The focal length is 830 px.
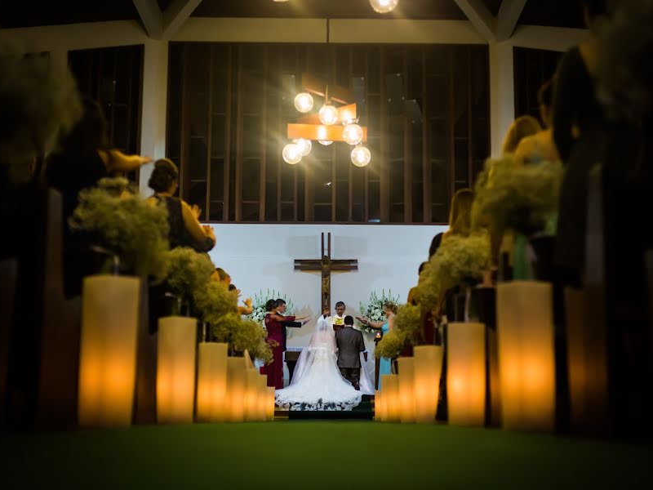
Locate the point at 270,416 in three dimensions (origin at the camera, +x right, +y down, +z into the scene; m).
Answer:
(-0.50, 1.55, 7.44)

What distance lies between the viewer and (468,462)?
72.2 inches

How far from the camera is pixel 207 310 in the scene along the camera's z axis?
494 cm

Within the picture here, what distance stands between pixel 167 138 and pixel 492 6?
5.79 metres

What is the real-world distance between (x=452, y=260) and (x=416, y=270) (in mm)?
9554

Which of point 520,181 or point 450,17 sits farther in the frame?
point 450,17

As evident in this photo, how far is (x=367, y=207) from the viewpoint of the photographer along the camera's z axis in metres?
13.6

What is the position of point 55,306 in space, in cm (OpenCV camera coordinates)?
(-93, 21, 283)

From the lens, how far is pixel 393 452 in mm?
2058

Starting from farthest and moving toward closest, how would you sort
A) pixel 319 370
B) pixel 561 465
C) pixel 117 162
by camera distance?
1. pixel 319 370
2. pixel 117 162
3. pixel 561 465

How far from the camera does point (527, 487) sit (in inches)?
58.6

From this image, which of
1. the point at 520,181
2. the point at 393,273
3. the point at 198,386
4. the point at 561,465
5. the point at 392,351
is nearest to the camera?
the point at 561,465

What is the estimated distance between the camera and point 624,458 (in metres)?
1.85

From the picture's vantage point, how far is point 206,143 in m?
13.7

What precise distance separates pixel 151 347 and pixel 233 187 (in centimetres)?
994

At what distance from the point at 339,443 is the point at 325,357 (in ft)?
29.5

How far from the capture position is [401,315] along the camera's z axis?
241 inches

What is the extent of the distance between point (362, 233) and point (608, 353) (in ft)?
36.5

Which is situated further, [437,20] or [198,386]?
[437,20]

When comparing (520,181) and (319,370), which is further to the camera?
(319,370)

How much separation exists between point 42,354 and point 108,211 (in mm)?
678

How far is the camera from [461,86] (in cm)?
1393

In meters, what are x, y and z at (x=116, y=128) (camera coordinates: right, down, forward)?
(-3.46, -1.92, 13.62)
